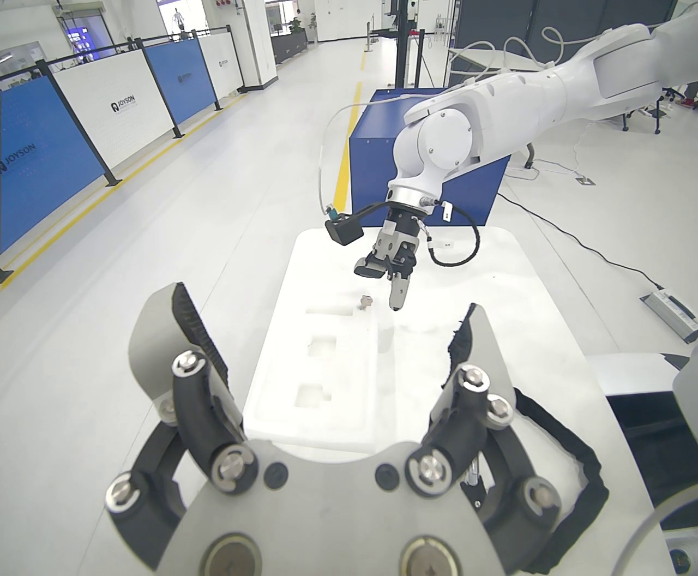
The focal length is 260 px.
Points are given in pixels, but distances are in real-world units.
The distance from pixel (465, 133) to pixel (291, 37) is 7.97 m.
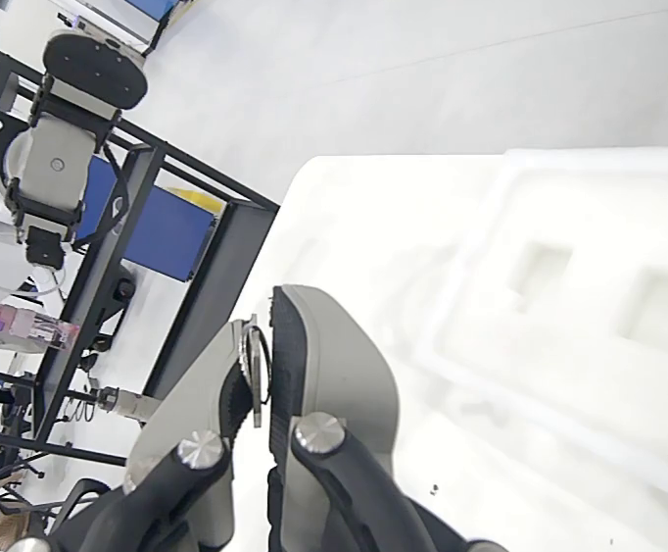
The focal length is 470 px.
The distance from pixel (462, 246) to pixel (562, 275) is 0.09 m.
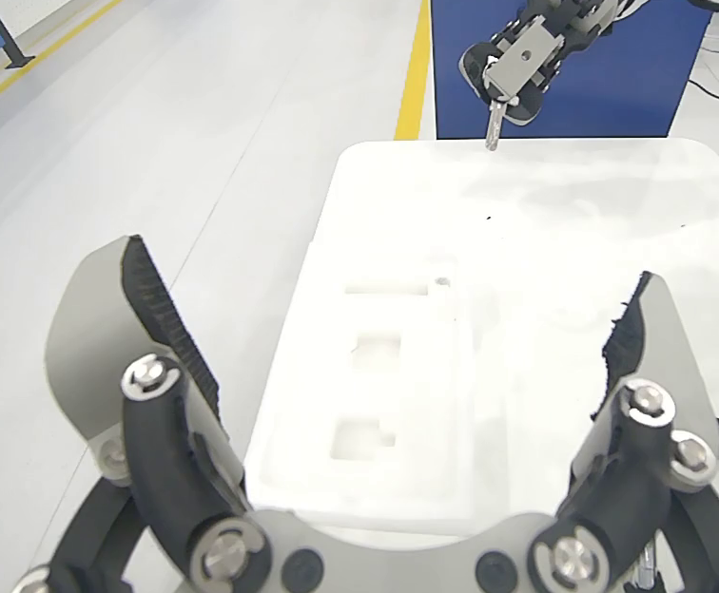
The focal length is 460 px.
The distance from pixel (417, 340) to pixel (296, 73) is 2.11 m.
